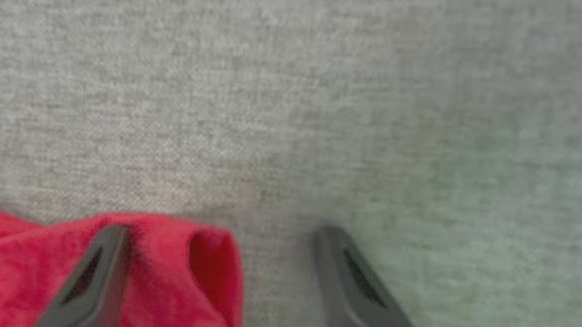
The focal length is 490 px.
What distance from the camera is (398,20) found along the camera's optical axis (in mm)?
96

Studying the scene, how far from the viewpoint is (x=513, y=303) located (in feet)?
0.302

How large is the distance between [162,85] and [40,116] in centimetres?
2.7

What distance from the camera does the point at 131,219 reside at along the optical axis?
0.093 meters

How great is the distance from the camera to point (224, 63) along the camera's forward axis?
9.6 cm

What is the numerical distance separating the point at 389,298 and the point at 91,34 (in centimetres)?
7.7

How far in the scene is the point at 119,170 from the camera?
9.5 centimetres

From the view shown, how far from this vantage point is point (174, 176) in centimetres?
9.4

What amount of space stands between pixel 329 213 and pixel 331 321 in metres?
0.020

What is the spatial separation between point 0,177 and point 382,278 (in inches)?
3.18

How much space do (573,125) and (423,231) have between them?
0.031m

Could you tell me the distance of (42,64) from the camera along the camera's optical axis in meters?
0.097

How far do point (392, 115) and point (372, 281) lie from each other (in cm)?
3.1

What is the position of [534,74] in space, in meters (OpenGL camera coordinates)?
(0.043, 0.015, -0.095)

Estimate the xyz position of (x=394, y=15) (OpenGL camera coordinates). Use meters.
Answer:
(0.018, 0.027, -0.096)

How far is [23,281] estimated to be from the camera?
92 mm

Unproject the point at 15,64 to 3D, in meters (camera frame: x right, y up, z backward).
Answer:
(-0.058, 0.021, -0.097)

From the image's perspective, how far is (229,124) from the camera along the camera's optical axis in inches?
3.74
